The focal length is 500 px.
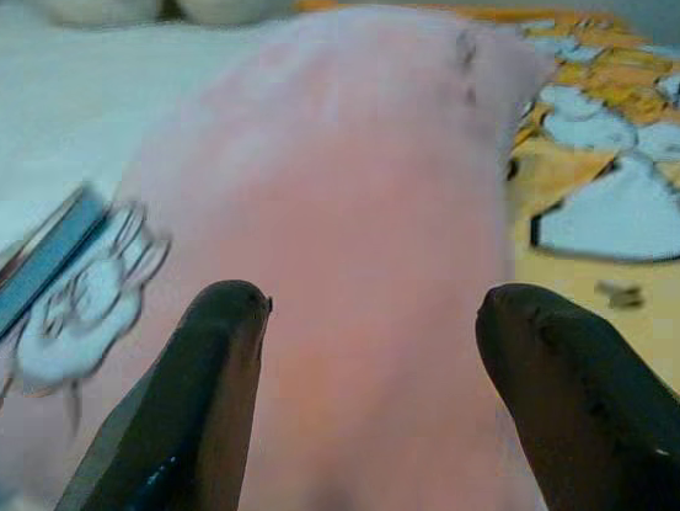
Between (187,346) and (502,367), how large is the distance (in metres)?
0.059

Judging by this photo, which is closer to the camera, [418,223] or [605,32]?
[418,223]

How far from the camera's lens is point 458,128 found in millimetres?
245

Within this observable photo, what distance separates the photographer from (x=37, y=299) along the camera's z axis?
19.8cm

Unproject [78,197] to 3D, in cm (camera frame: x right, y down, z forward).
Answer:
(-11.3, -2.5, 21.5)

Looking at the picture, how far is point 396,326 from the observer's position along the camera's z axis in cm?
16.1

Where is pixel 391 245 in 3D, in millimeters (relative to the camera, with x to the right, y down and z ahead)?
(18, -3, 178)

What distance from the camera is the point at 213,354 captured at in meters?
0.071

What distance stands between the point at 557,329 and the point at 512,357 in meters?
0.015

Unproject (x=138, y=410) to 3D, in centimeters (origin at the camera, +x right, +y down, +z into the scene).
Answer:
(-2.6, 2.0, 6.3)

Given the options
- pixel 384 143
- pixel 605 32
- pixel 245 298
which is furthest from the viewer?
pixel 605 32

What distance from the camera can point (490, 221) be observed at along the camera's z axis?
21.8 cm

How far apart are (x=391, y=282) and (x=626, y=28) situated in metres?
0.968

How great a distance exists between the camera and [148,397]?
65mm

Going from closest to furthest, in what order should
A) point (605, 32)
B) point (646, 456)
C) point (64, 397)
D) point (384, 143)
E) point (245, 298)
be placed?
point (646, 456), point (245, 298), point (64, 397), point (384, 143), point (605, 32)

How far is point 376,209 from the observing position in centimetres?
19.0

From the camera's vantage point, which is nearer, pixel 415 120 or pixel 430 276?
pixel 430 276

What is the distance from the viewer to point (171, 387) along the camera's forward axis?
0.216 feet

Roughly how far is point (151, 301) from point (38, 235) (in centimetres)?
6.7

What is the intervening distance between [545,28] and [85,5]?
824 millimetres

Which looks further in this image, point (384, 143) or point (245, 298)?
point (384, 143)

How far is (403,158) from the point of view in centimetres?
21.0

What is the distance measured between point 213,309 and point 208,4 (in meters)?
0.927
